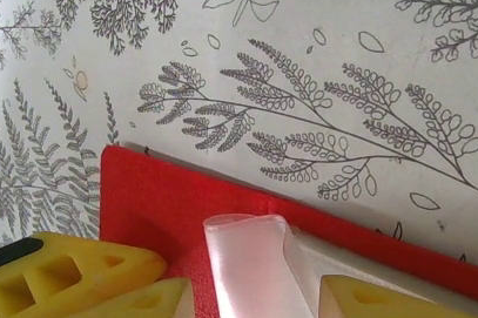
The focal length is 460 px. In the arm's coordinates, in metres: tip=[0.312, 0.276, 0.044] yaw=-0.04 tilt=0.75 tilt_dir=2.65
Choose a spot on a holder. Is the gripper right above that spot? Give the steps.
Holder: pixel (147, 196)
Going straight down, the gripper lands at: (319, 259)
Offset right in the picture ≈ -0.070 m
Offset up in the picture ≈ 0.002 m
Picture right, in the arm's axes = (cos(yaw), sin(yaw)) = (cos(-0.04), sin(-0.04)) = (0.999, -0.040)
Picture up, in the arm's axes = (-sin(yaw), cos(yaw)) = (0.040, 0.999)
Move = offset right * picture right + offset up * picture up = -0.070 * (0.999, -0.040) + 0.002 * (0.040, 0.999) = (-0.070, 0.005) m
Goal = tip + move = (0.312, 0.276) + (-0.070, 0.005) = (0.242, 0.281) m
Length of the move = sqrt((-0.070)^2 + 0.005^2) = 0.070 m
Lined up (within 0.02 m)? 0.070 >= 0.02, so no
